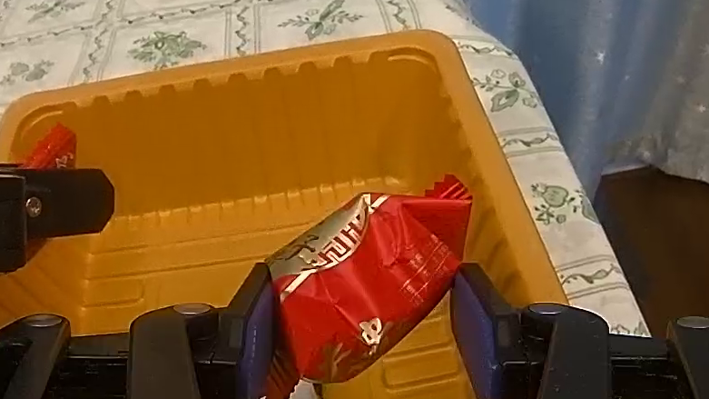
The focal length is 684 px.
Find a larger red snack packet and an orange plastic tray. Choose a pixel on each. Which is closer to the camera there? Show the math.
Larger red snack packet: at (369, 286), depth ≈ 13.1 cm
Orange plastic tray: at (224, 104), depth ≈ 30.3 cm
Compare the depths: 13.1 < 30.3
Closer: larger red snack packet
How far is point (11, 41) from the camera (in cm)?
44.8
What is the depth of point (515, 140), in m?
0.343
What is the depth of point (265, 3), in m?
0.456
